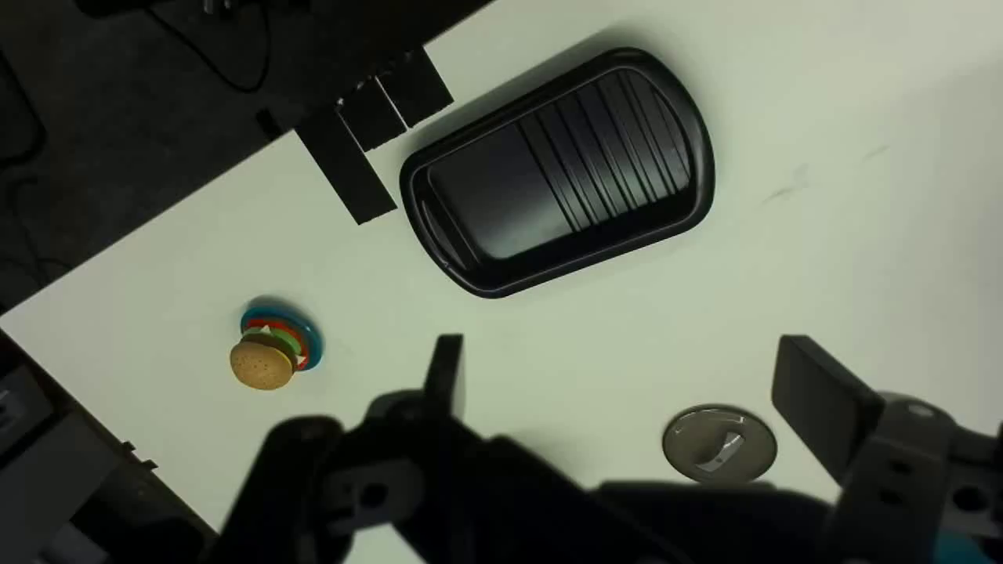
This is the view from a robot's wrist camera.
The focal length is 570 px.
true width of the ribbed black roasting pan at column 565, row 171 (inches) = 6.0
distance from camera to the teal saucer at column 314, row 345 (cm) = 66.0
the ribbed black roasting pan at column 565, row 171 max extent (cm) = 25.7
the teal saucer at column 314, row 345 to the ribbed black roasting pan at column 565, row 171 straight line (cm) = 36.2
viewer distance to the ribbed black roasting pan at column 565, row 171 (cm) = 48.4
